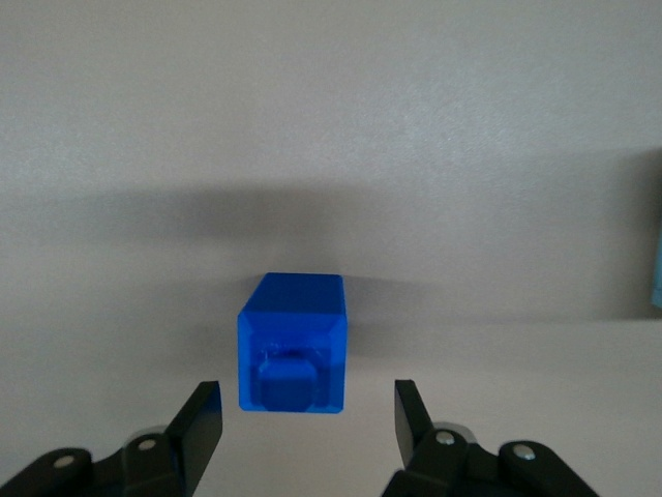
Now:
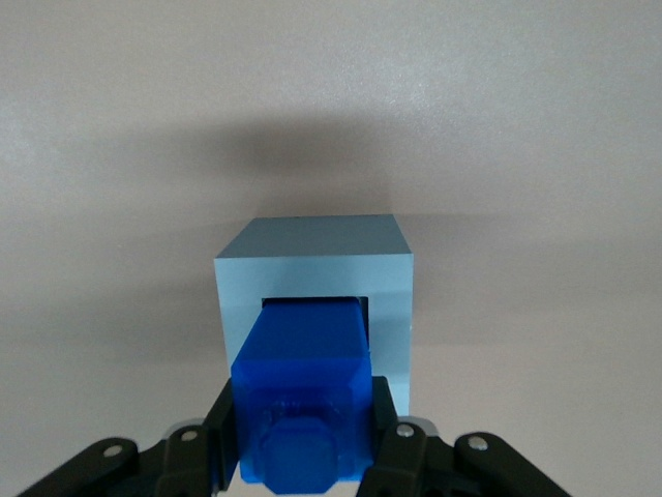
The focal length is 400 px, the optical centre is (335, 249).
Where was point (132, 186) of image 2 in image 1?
[541, 104]
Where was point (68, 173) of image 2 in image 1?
[469, 82]
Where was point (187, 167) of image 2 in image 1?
[614, 85]
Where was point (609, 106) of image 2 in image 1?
out of view
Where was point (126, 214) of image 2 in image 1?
[524, 138]
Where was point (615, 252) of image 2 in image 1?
out of view
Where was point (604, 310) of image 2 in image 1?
out of view
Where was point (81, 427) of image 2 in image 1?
[378, 414]
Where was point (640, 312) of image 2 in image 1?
out of view
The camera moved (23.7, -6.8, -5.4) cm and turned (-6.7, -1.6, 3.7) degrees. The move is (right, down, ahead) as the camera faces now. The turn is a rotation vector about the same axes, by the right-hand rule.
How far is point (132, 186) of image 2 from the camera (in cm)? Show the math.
In image 1: (541, 104)
Lens distortion: small
Without the rotation = (541, 104) rotated by (6.7, 1.6, -3.7) degrees = (555, 31)
Shift in x = 555 − 132 = 423 px
Pixels from centre = 555 − 335 = 220 px
Depth = (focal length × move right − pixels from centre × move ahead) / shift = (400 × 23.7 − 220 × (-5.4)) / 423 = (9480 − (-1188)) / 423 = 10668 / 423 = 25.2 cm
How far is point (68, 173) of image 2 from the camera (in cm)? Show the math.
In image 1: (469, 82)
Lens distortion: small
Without the rotation = (469, 82) rotated by (6.7, 1.6, -3.7) degrees = (477, 12)
Shift in x = 477 − 68 = 409 px
Pixels from centre = 477 − 335 = 142 px
Depth = (focal length × move right − pixels from centre × move ahead) / shift = (400 × 23.7 − 142 × (-5.4)) / 409 = (9480 − (-766.8)) / 409 = 10246.8 / 409 = 25.1 cm
